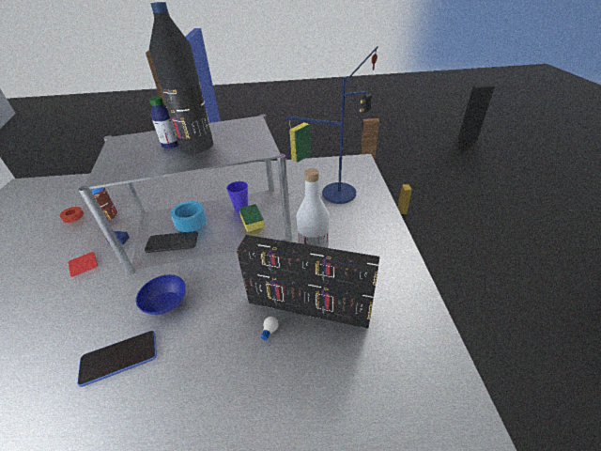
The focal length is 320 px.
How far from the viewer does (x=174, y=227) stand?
40.13 inches

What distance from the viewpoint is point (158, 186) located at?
122.2cm

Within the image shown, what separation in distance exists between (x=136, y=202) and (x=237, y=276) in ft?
1.516

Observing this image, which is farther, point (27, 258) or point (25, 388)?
point (27, 258)

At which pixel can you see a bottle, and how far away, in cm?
[313, 213], 71.1 cm

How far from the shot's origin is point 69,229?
1043mm

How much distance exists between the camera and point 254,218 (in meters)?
0.982

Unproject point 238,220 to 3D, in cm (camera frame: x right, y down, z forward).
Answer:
(-20.1, -1.7, 103.5)

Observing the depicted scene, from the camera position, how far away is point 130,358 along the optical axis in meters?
0.684

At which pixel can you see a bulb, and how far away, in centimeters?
(269, 327), 70.6 centimeters

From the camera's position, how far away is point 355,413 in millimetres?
591

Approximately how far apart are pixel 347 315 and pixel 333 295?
6.8 cm

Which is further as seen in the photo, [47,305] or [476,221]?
[476,221]

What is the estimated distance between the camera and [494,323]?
1.647 m

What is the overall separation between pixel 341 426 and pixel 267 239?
0.380 meters

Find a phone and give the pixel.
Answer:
[171,241]

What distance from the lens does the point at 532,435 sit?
4.156 feet

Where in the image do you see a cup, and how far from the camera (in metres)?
(239, 196), 1.021 metres

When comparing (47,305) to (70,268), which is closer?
(47,305)

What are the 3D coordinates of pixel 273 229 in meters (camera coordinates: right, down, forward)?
(-0.082, 0.013, 0.991)

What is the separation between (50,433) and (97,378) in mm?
106
